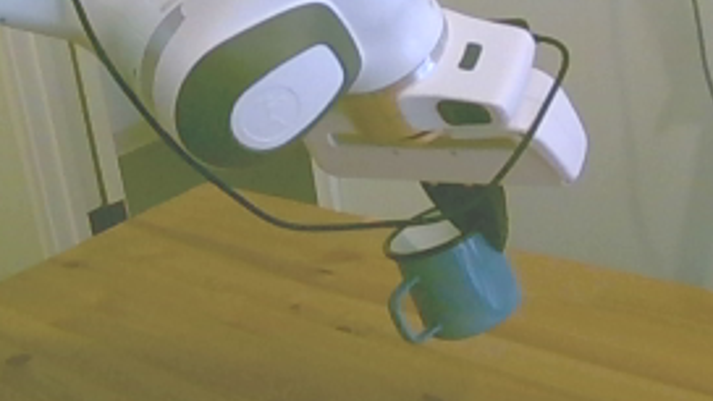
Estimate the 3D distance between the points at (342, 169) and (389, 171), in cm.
3.9
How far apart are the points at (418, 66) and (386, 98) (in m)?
0.03
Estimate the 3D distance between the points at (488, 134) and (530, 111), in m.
0.04
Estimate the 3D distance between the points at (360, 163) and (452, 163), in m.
0.07
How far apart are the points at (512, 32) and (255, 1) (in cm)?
17.1
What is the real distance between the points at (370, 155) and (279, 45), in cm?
19.4
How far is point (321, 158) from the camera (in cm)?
74.3
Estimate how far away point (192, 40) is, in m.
0.55
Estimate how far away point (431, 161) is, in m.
0.69
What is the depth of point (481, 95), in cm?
60.5
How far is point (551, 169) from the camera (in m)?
0.65
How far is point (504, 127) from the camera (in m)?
0.62
